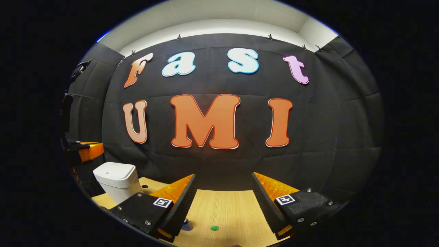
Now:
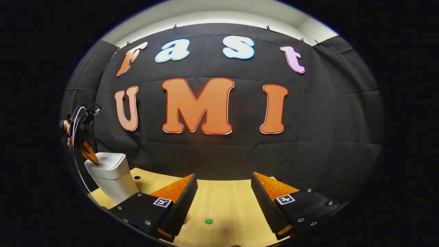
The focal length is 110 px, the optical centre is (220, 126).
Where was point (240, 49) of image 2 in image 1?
[245, 63]
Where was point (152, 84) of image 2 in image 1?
[160, 99]
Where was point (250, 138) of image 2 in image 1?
[256, 152]
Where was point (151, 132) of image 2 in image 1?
[160, 145]
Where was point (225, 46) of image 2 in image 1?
[230, 60]
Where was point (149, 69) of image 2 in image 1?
[156, 82]
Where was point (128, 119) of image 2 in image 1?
[137, 132]
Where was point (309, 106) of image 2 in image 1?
[313, 117]
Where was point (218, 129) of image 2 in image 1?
[226, 144]
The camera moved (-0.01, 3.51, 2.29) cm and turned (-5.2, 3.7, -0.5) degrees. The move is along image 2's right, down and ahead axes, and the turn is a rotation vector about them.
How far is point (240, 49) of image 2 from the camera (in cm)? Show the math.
Match in image 1: (245, 63)
Lens distortion: too large to triangulate
Estimated depth ≈ 45.8 cm
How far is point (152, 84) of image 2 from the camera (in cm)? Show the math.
Match in image 1: (160, 99)
Lens distortion: too large to triangulate
Estimated depth ≈ 48.1 cm
